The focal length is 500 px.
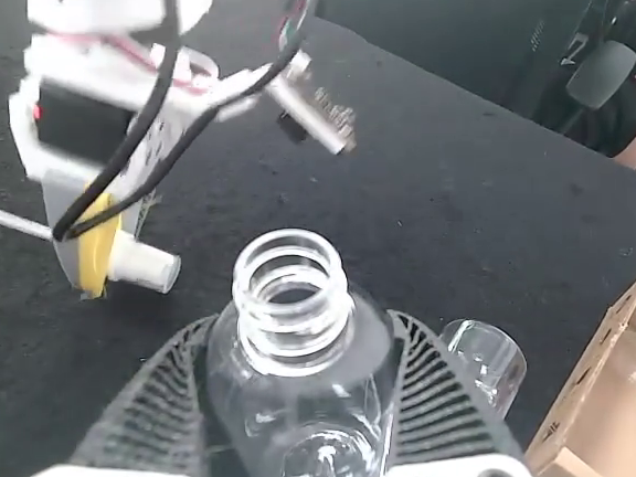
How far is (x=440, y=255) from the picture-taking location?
11.33 inches

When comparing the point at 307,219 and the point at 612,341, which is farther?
the point at 307,219

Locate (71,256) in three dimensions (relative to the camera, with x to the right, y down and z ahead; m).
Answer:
(-0.100, 0.007, 0.206)

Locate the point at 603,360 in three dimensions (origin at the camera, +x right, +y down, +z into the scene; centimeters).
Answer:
(11.7, 5.0, 20.5)

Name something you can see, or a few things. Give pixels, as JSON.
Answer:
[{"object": "clear plastic bottle", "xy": [290, 296]}]

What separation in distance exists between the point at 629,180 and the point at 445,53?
40.7 centimetres

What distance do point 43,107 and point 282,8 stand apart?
0.34 meters

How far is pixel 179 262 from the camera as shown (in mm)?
255

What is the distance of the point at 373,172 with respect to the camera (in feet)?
1.07

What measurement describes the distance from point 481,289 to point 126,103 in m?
0.20

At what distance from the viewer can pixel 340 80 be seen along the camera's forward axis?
15.17 inches

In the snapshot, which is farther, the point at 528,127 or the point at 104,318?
the point at 528,127

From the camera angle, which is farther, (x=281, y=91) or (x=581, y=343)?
(x=581, y=343)

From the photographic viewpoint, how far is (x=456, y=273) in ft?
0.92

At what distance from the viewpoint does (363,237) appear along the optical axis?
0.29 m

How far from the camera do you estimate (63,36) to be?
0.543ft

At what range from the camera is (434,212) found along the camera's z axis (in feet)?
1.01

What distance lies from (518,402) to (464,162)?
0.17m
